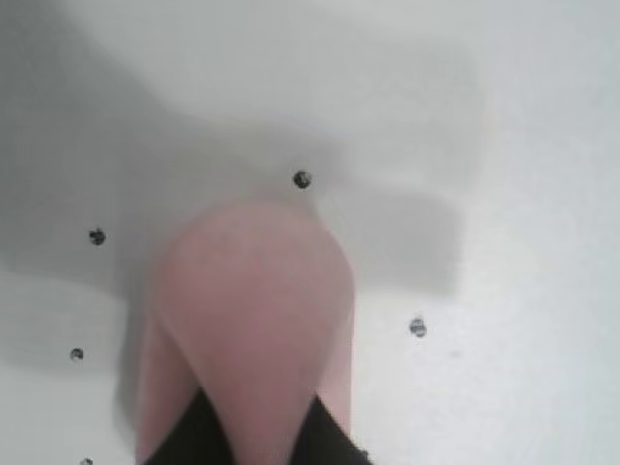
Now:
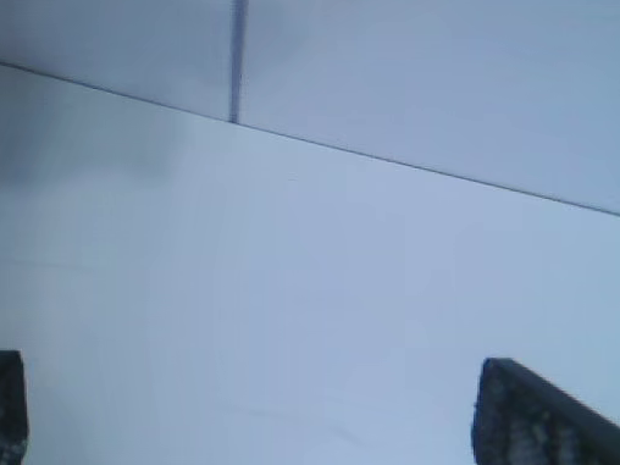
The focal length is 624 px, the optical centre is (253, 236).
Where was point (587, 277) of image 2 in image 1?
out of view
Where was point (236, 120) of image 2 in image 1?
out of view
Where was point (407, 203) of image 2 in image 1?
out of view
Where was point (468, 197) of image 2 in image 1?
out of view
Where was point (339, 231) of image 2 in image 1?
out of view
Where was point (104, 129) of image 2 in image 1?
out of view
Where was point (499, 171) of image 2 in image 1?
out of view
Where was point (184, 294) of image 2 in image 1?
out of view
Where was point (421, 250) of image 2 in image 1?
out of view
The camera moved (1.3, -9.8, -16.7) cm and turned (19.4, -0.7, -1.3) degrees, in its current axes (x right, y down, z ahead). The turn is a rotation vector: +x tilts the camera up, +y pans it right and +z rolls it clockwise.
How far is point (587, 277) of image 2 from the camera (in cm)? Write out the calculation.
Same point in image 1: out of view, so can't triangulate
Depth ≈ 37.0 cm
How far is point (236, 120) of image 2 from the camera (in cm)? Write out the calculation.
Same point in image 1: out of view, so can't triangulate
Depth ≈ 39.0 cm
